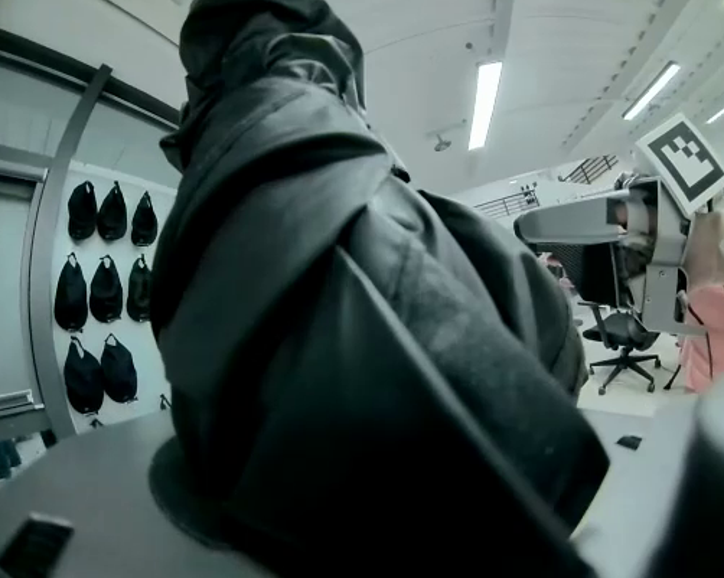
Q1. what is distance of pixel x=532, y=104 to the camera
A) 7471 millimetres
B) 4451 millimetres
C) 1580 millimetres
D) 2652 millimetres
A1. C

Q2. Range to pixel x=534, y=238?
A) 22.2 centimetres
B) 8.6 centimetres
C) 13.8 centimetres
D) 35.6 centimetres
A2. C

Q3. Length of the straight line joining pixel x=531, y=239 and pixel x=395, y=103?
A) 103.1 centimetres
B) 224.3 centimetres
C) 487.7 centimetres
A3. B

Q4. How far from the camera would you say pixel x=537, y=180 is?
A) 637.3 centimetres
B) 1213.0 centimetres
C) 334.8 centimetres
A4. C

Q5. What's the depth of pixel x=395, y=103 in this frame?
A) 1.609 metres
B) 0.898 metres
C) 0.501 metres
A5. A

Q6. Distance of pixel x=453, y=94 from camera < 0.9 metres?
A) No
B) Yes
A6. A

